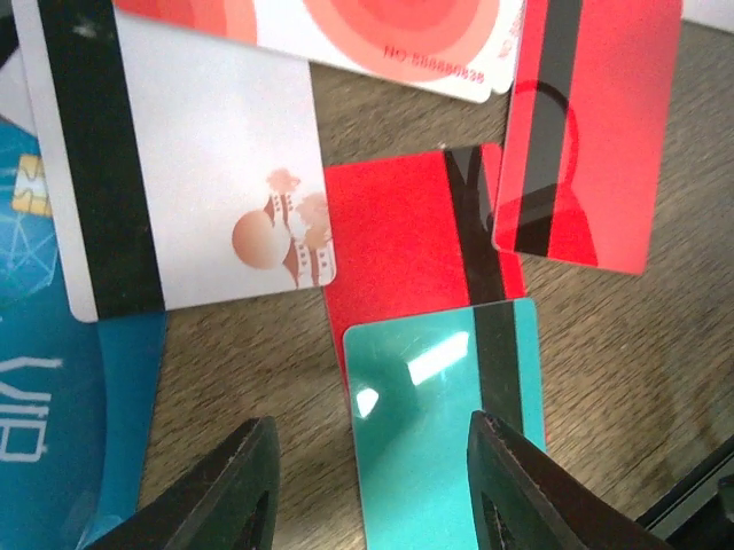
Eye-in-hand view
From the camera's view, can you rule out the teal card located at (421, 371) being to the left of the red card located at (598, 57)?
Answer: no
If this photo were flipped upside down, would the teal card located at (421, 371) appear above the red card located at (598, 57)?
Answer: yes
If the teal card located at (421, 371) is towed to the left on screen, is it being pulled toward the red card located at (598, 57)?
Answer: no
